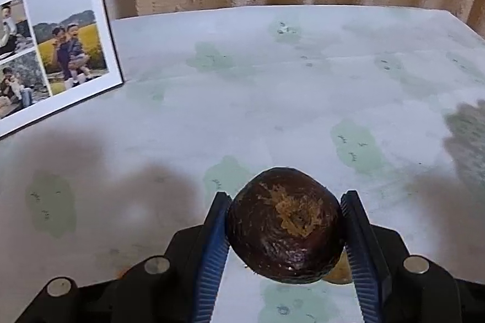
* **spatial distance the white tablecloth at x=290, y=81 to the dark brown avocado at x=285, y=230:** 28.5 centimetres.
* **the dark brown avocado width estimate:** 3.9 centimetres.
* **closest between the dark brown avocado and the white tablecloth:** The dark brown avocado.
